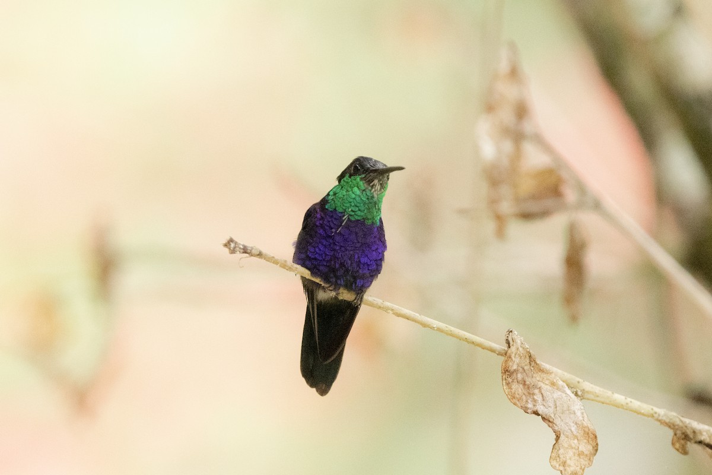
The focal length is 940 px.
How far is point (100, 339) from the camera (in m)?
0.500
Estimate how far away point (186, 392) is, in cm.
50.3
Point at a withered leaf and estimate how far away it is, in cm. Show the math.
Location: (515, 151)
Edges: (504, 50), (527, 218)
Size in pixels = √((527 − 504)² + (218 − 50)²) = 170 px
Real size ≈ 7.2 cm
Depth = focal length × real size ÷ size in pixels = 940 × 7.2 ÷ 170 = 39.8 cm
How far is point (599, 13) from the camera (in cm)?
49.0
